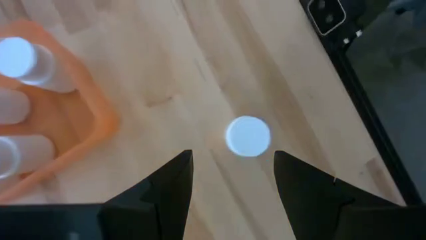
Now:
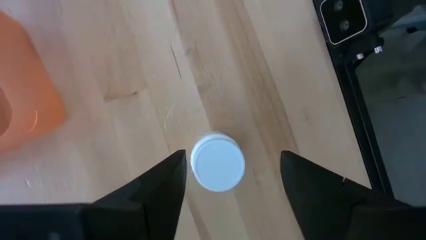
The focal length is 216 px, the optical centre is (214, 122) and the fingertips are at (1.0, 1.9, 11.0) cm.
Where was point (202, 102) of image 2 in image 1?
[225, 97]
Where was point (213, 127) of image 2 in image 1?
[237, 115]
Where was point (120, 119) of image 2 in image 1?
[161, 119]
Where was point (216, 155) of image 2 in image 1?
[246, 129]
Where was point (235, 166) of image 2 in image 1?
[262, 135]
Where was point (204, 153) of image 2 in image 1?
[236, 128]
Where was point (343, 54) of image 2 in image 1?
[333, 42]
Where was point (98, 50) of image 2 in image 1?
[138, 68]
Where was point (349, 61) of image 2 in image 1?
[339, 46]
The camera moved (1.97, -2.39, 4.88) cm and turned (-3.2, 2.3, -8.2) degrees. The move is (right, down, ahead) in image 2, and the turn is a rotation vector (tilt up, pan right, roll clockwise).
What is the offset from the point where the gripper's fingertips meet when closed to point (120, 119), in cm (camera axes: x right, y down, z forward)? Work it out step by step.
In image 1: (161, 119)
Lens distortion: small
Without the rotation = (161, 119) rotated by (3.2, -2.3, 8.2) degrees = (153, 99)
Parallax in x = 153 - 120 = 33 px
Pixels from centre = 153 - 214 = -61 px
Depth = (focal length * move right - pixels from centre * move ahead) / parallax = (216 * 1.97 - (-61) * 4.88) / 33 = (425.52 - (-297.68)) / 33 = 723.2 / 33 = 21.9 cm
Right of the camera = (x - centre x) * depth / focal length = (120 - 214) * 21.9 / 216 = -9.5 cm
Down from the camera = (y - centre y) * depth / focal length = (119 - 122) * 21.9 / 216 = -0.3 cm
Offset = (right, down, depth) - fingertips = (-9.5, -0.3, 21.9) - (1.0, 1.9, 11.0) = (-10.5, -2.2, 10.9) cm
Between the fingers? no
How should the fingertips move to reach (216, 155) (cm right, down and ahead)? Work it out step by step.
In image 1: (246, 129)
Lens distortion: small
Without the rotation = (246, 129) rotated by (3.2, -2.3, 8.2) degrees = (237, 121)
Parallax in y = 121 - 155 = -34 px
Pixels from centre = 121 - 122 = -1 px
Depth = (focal length * move down - pixels from centre * move ahead) / parallax = (216 * (-2.39) - (-1) * 4.88) / (-34) = (-516.24 - (-4.88)) / (-34) = -511.36 / (-34) = 15.0 cm
Right of the camera = (x - centre x) * depth / focal length = (216 - 214) * 15.0 / 216 = 0.1 cm
Down from the camera = (y - centre y) * depth / focal length = (155 - 122) * 15.0 / 216 = 2.3 cm
Offset = (right, down, depth) - fingertips = (0.1, 2.3, 15.0) - (1.0, 1.9, 11.0) = (-0.9, 0.4, 4.0) cm
Between the fingers? no
